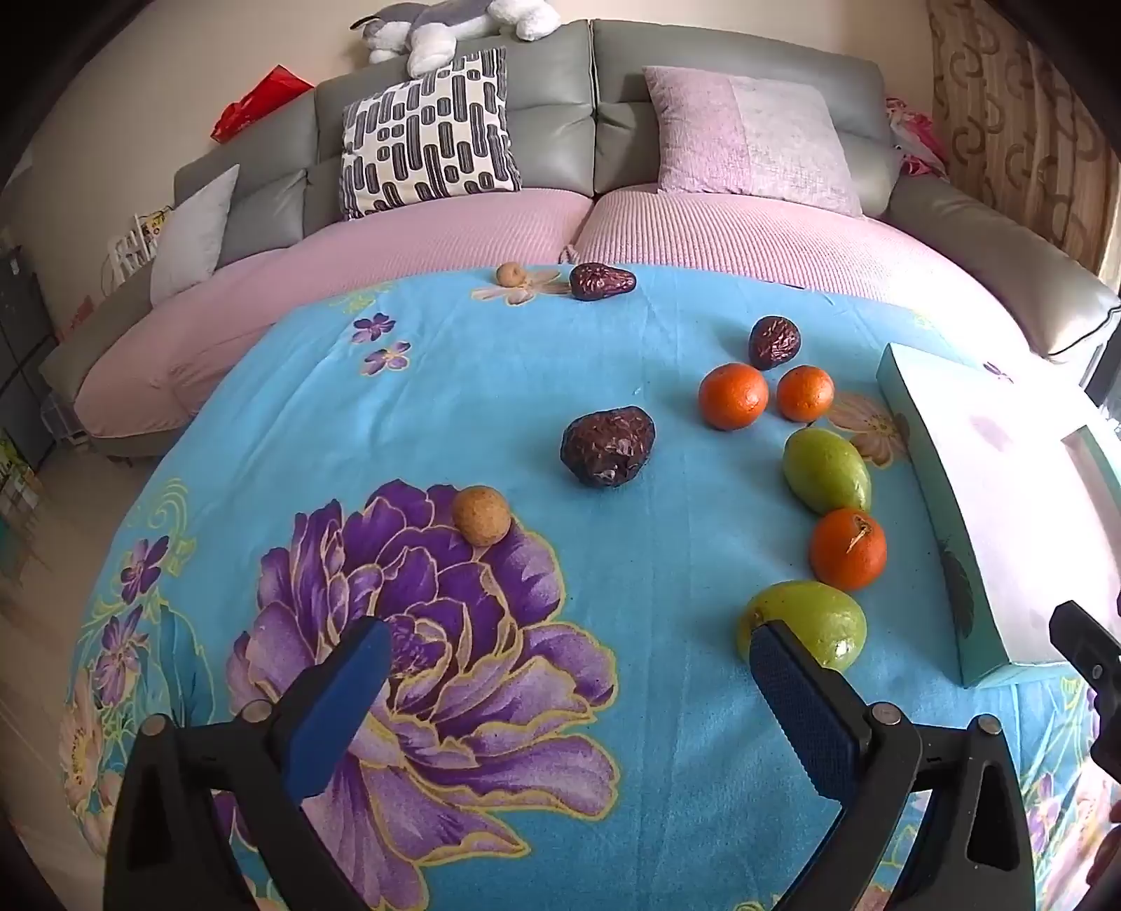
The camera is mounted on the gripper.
[request] To move the green mango seen at (x=823, y=466) onto the spot of the small round tan-brown fruit seen at (x=480, y=510) by the shortest path, which way does it go in the image, left or right?
[reply] left
[request] From the camera's view, which side of the small round tan-brown fruit seen at (x=480, y=510) faces away from the green mango seen at (x=823, y=466), right or left, so a sideways reach there won't hit the green mango seen at (x=823, y=466)?
[reply] left
